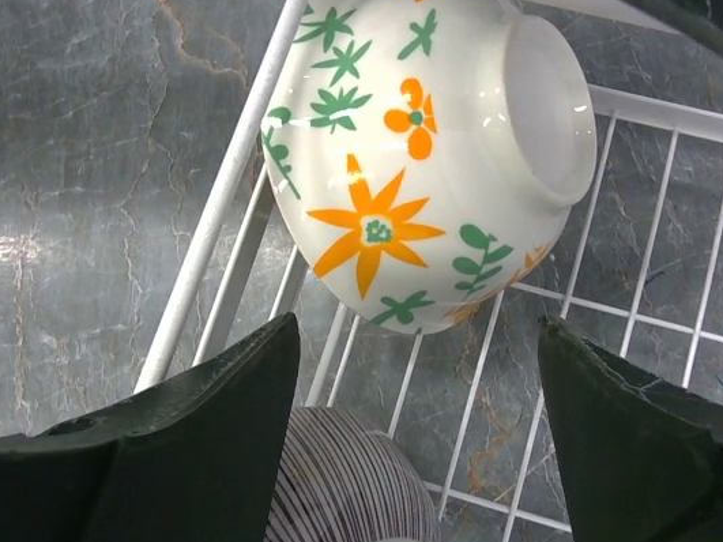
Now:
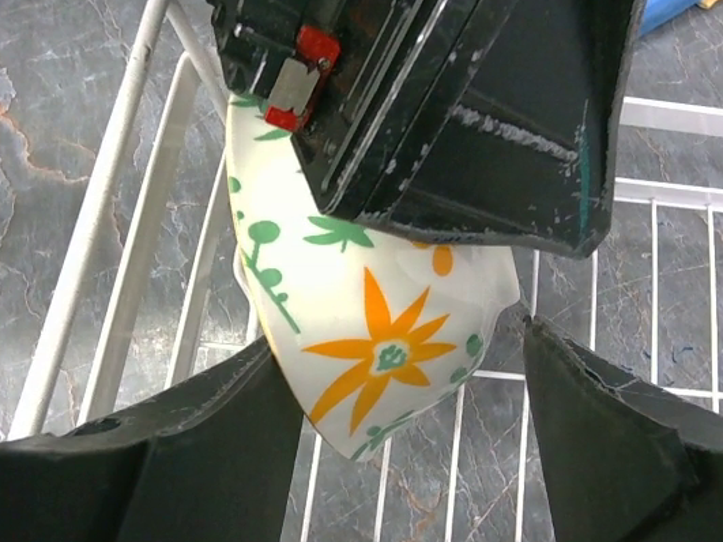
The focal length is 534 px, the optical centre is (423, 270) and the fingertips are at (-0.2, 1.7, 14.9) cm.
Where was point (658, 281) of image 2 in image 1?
out of view
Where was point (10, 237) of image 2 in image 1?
[160, 117]
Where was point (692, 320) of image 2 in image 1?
out of view
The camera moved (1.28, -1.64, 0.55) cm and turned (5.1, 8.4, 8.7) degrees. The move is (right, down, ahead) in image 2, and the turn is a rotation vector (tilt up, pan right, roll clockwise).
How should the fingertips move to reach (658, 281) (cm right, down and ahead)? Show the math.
Same point in image 1: out of view, so can't triangulate
Estimated depth ~ 27.4 cm
Right of the camera = (x - centre x) * depth / focal length = (658 - 423) * 27.4 / 534 = 12.1 cm
Down from the camera = (y - centre y) * depth / focal length = (281 - 270) * 27.4 / 534 = 0.6 cm
Offset = (right, down, depth) - fingertips = (12.1, 0.6, 27.4) - (-0.2, 1.7, 14.9) = (12.3, -1.1, 12.5) cm
Would the fingertips close on that exact spot? no
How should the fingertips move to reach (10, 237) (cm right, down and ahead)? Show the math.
Same point in image 1: (160, 117)
Lens distortion: small, but there's too little parallax to triangulate reliably
Estimated depth ~ 25.5 cm
Right of the camera ~ -20.0 cm
Down from the camera ~ -1.6 cm
Offset = (right, down, depth) - fingertips = (-20.0, -1.6, 25.5) - (-0.2, 1.7, 14.9) = (-19.8, -3.3, 10.6) cm
Would the fingertips close on that exact spot? no
